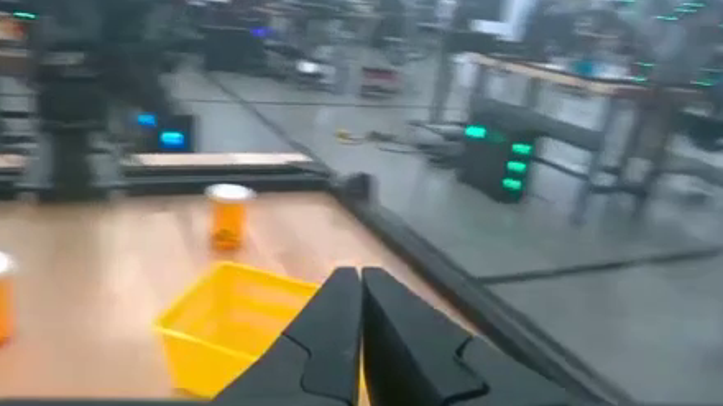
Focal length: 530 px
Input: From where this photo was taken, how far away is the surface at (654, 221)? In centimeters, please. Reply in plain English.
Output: 369 cm.
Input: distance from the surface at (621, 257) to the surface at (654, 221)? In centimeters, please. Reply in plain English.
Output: The distance is about 72 cm.
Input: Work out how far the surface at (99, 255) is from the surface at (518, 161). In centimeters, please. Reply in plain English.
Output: Roughly 332 cm.
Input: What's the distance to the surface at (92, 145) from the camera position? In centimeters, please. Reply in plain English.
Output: 66 cm.
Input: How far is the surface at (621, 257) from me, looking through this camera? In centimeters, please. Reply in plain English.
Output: About 316 cm.
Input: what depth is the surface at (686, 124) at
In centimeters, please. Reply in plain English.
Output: Maybe 360 cm.
